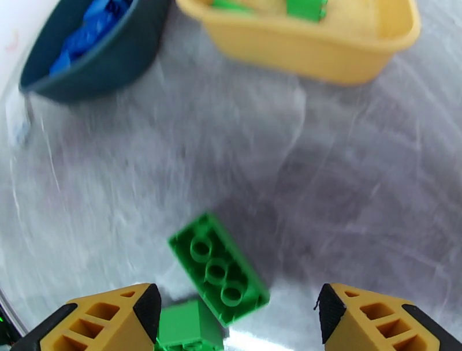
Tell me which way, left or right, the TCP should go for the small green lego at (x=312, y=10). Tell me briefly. Right for the small green lego at (x=312, y=10).
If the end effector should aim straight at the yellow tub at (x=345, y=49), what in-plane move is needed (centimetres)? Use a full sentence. Move the gripper 5.6 cm to the right and 9.6 cm up.
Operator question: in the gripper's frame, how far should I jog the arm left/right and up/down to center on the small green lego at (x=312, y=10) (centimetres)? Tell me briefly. You'd move 5.8 cm to the right and 13.3 cm up.
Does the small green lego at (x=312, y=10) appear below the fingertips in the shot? No.
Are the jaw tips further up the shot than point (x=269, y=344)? Yes.
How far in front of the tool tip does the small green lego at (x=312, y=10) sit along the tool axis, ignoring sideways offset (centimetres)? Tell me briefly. About 13.9 cm.
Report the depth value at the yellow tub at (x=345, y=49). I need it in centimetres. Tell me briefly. It's roughly 10.7 cm from the lens.
